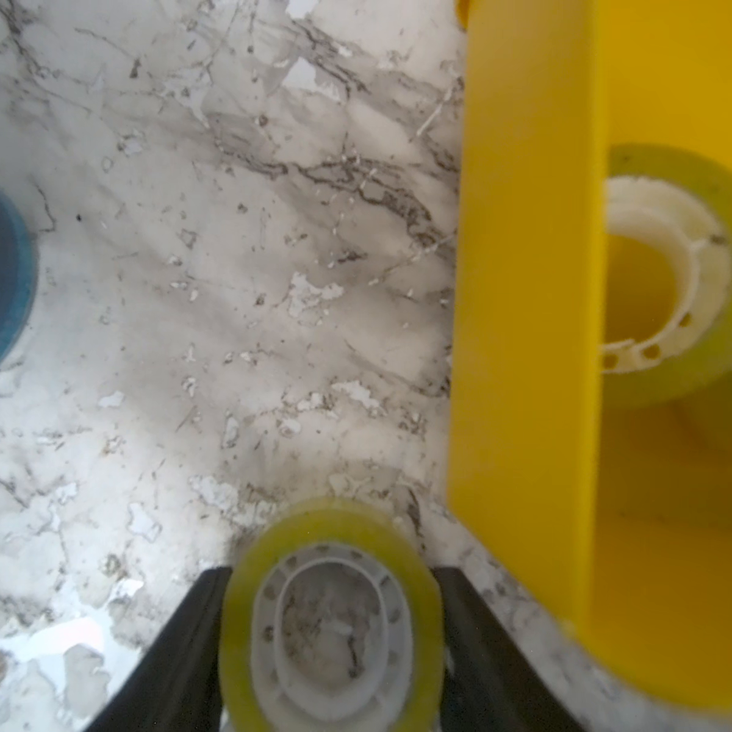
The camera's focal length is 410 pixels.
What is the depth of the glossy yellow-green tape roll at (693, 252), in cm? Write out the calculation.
Actual size ≈ 4.4 cm
Edges: (688, 393), (694, 154)
Size in pixels = √((694 − 688)² + (393 − 154)²) = 239 px
Depth = focal length × actual size / size in pixels = 410 × 4.4 / 239 = 7.5 cm
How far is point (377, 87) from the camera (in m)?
0.114
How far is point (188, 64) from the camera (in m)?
0.116
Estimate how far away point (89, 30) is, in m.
0.119
